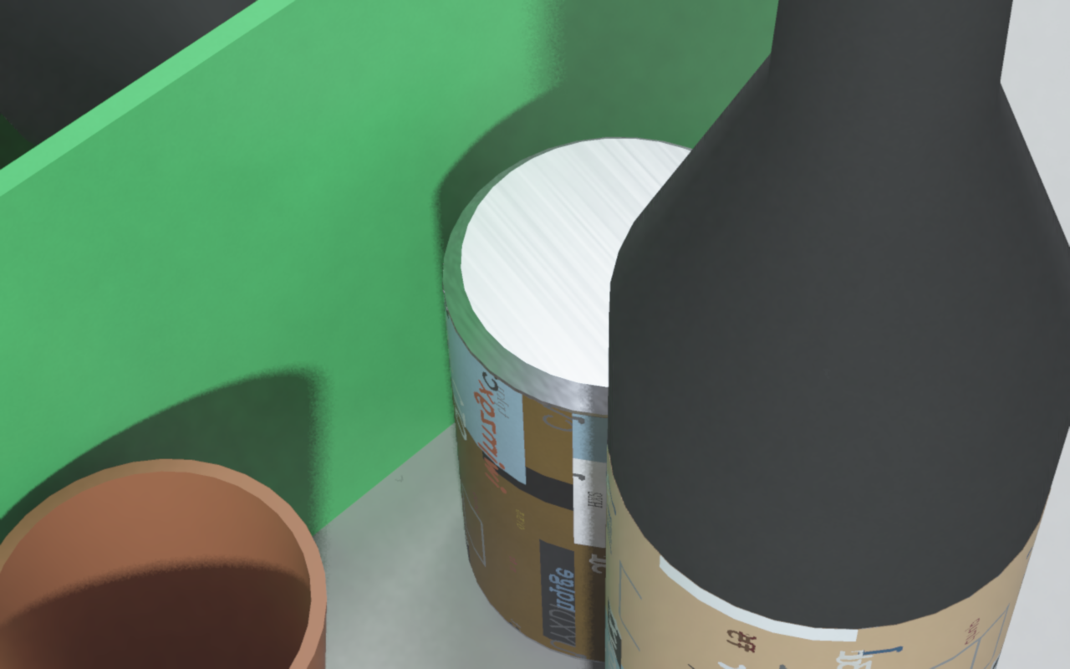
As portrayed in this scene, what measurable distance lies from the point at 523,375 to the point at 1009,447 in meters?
0.132

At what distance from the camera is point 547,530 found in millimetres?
471

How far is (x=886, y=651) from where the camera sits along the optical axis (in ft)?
1.172

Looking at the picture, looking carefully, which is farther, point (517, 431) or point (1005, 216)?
point (517, 431)

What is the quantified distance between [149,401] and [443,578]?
107 millimetres

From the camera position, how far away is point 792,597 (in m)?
0.345

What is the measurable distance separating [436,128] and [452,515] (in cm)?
11.4

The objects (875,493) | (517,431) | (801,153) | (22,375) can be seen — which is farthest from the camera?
(517,431)

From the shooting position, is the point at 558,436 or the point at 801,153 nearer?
the point at 801,153

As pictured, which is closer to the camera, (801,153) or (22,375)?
(801,153)

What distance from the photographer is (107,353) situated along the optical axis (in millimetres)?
433

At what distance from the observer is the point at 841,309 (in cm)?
30.6

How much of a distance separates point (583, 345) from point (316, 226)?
0.218ft

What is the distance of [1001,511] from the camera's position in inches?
13.19

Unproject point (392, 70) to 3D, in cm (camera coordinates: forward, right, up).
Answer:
(44.8, -2.9, 5.4)

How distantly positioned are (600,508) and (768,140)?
16.9 cm

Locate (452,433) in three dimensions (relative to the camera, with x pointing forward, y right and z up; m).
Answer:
(0.557, -0.021, -0.025)

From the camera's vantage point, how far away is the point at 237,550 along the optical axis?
1.486ft

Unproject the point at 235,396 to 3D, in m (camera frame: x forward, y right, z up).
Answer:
(0.476, -0.066, -0.014)

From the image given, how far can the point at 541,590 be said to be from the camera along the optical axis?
493mm

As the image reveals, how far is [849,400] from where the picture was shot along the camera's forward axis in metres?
0.313

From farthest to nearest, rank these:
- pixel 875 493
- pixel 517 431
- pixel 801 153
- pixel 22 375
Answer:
pixel 517 431
pixel 22 375
pixel 875 493
pixel 801 153

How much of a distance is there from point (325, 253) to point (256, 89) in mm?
60
